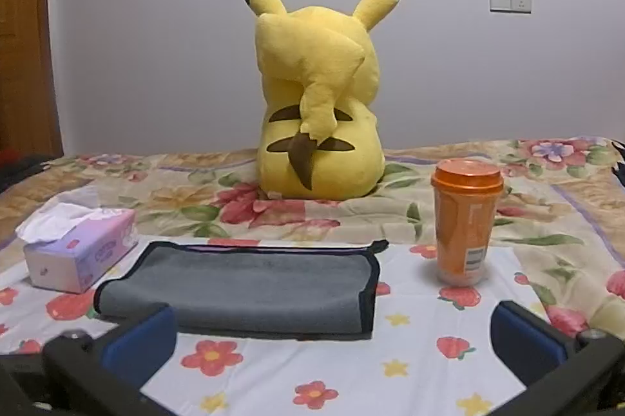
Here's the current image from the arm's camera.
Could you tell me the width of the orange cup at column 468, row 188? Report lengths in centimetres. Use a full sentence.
The real width of the orange cup at column 468, row 188 is roughly 6.5 centimetres.
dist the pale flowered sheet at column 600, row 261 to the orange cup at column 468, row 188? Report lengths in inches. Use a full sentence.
The Euclidean distance from the pale flowered sheet at column 600, row 261 to the orange cup at column 468, row 188 measures 11.0 inches.
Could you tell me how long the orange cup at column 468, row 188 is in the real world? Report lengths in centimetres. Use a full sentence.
Measured along its longest side, the orange cup at column 468, row 188 is about 14.6 centimetres.
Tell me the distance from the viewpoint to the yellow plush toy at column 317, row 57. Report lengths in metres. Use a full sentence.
The yellow plush toy at column 317, row 57 is at a depth of 0.786 metres.
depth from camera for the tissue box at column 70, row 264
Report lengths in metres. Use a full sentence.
From the viewpoint of this photo, the tissue box at column 70, row 264 is 0.504 metres away.
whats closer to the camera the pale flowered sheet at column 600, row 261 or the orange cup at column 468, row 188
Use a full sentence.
Of the pale flowered sheet at column 600, row 261 and the orange cup at column 468, row 188, the lower depth value goes to the orange cup.
